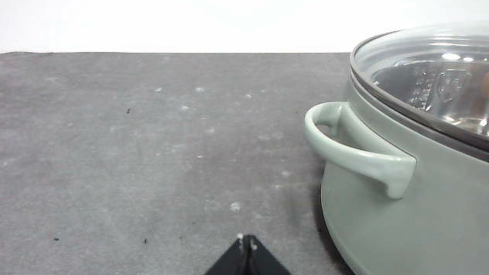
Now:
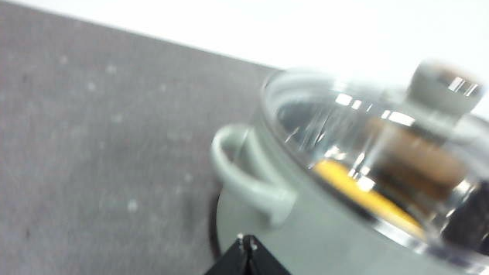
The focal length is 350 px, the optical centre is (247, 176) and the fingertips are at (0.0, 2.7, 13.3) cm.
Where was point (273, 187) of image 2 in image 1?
[384, 155]
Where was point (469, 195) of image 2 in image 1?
out of view
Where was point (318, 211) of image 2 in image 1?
[449, 169]
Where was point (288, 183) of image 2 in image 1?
[402, 147]
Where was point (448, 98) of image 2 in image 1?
out of view
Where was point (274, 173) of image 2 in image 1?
[382, 140]
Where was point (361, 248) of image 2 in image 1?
out of view
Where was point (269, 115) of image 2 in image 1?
[365, 80]
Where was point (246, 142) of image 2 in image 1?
[342, 116]
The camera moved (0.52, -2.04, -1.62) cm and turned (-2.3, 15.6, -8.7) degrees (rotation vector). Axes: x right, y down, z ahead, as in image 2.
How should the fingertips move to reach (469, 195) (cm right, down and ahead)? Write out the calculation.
In image 1: out of view, so can't triangulate
Depth by eye ~ 31.5 cm
Right of the camera ~ 19.8 cm
Down from the camera ~ 1.7 cm
From the fingertips = (right, down, depth) - fingertips = (19.8, 1.7, 31.5) - (0.0, 2.7, 13.3) = (19.8, -1.0, 18.2) cm
Would the fingertips close on that exact spot? no
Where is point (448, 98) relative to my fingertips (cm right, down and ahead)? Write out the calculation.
In image 1: out of view, so can't triangulate
Depth by eye ~ 22.8 cm
Right of the camera = (x - centre x) * depth / focal length = (448 - 247) * 22.8 / 350 = 13.1 cm
Down from the camera = (y - centre y) * depth / focal length = (98 - 176) * 22.8 / 350 = -5.1 cm
From the fingertips = (right, down, depth) - fingertips = (13.1, -5.1, 22.8) - (0.0, 2.7, 13.3) = (13.1, -7.8, 9.5) cm
Would the fingertips close on that exact spot? no
